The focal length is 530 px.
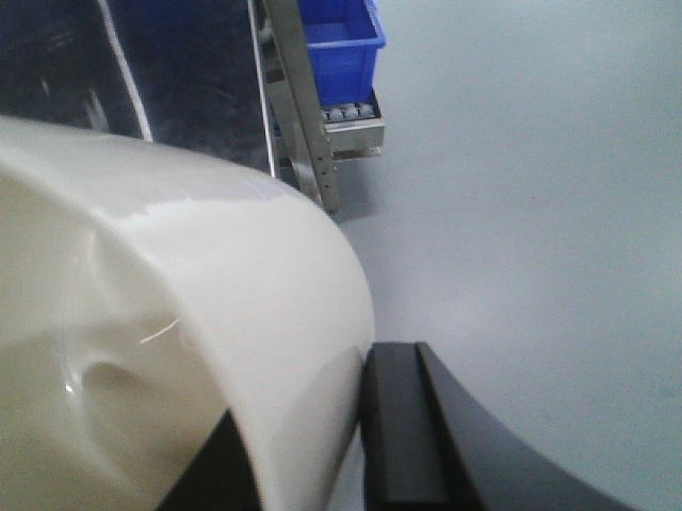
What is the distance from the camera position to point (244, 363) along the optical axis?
7.9 cm

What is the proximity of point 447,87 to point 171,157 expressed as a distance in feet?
5.482

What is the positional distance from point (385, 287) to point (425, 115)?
0.589 m

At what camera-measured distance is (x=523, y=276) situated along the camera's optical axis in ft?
4.292

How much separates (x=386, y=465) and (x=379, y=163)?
4.428 ft

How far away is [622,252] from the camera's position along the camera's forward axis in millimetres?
1333

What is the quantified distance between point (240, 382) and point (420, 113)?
5.266ft

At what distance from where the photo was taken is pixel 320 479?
3.59 inches

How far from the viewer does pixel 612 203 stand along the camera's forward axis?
3.983 feet

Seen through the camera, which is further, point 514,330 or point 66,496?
point 514,330

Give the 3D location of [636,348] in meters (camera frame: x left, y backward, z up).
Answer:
(-0.660, -1.198, -0.248)

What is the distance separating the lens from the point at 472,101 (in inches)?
62.85

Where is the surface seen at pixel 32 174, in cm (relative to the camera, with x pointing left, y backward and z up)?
(4.5, -7.8, 0.9)

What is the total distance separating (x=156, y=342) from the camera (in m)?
0.163

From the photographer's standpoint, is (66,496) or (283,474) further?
(66,496)

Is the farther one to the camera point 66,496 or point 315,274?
point 66,496

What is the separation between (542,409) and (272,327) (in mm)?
1212

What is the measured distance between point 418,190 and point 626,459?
72.7cm

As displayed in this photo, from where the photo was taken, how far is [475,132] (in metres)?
1.460

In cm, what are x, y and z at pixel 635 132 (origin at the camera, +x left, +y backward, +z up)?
(-76.1, -138.6, 27.6)

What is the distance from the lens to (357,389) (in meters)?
0.110

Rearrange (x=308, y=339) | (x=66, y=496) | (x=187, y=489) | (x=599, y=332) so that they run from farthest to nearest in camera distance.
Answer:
(x=599, y=332), (x=66, y=496), (x=308, y=339), (x=187, y=489)

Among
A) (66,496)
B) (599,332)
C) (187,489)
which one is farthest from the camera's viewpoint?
(599,332)
